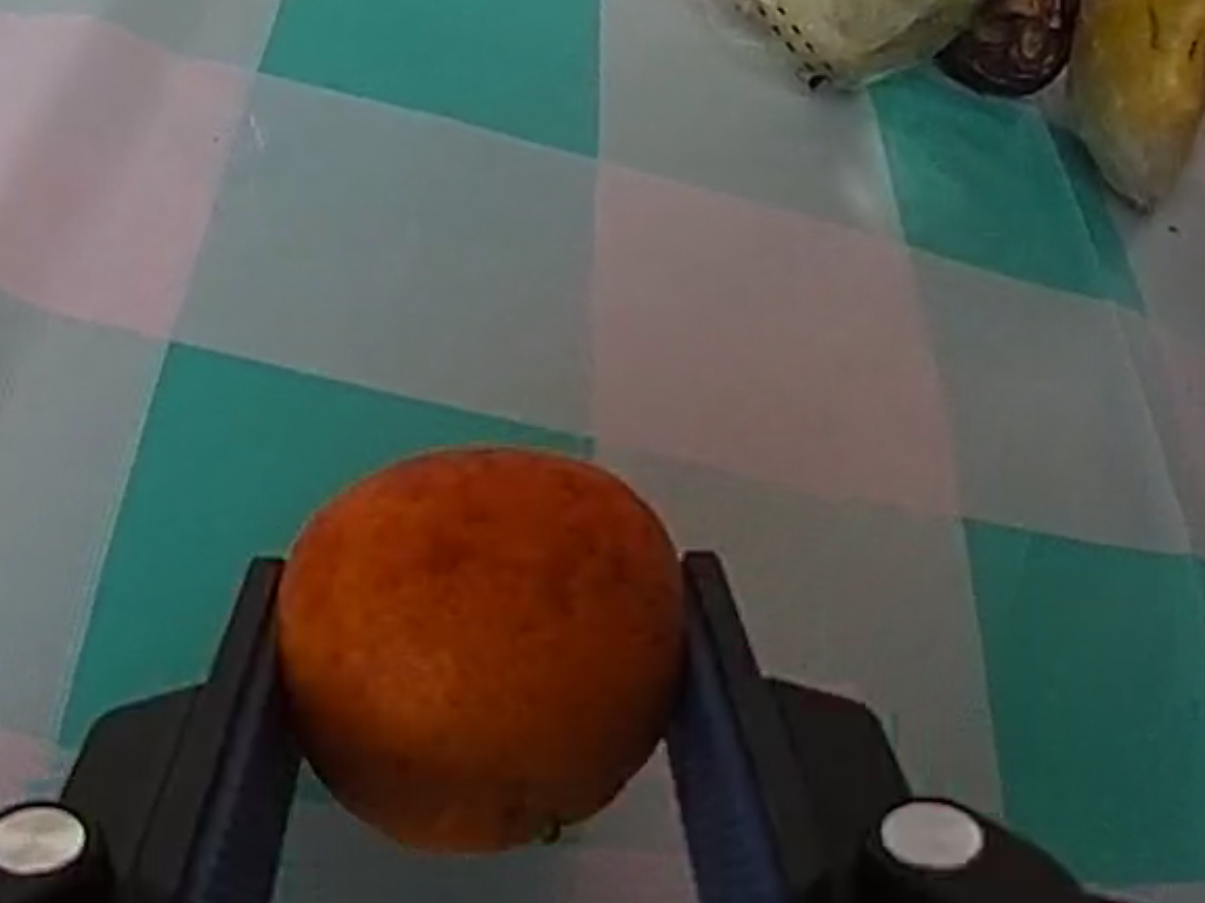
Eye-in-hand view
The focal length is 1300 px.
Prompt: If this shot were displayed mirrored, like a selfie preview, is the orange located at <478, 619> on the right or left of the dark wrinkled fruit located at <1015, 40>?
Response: Right.

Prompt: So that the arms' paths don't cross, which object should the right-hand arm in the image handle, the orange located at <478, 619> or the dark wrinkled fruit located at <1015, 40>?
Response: The dark wrinkled fruit.

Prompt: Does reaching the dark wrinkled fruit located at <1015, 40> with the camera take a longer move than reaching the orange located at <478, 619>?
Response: Yes.

